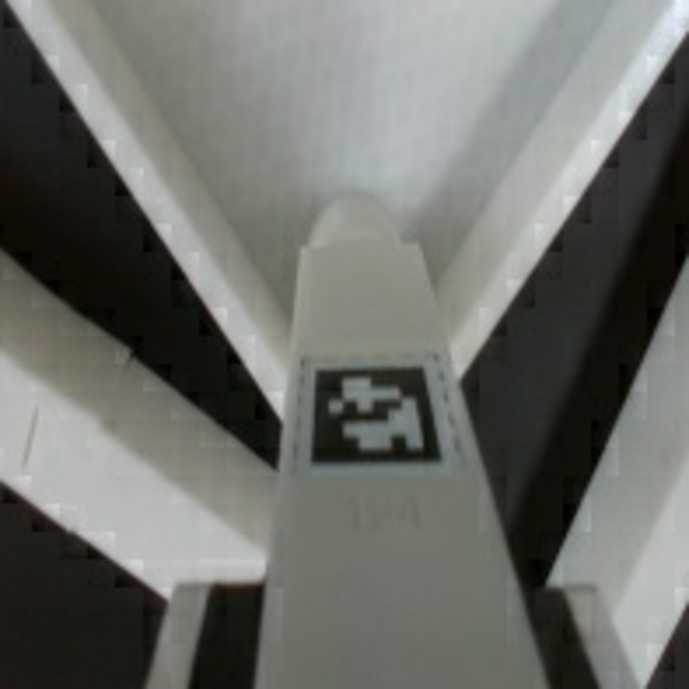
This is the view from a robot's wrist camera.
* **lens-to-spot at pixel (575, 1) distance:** 16.1 cm
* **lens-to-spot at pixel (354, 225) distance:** 16.1 cm
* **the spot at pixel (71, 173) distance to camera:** 16.5 cm
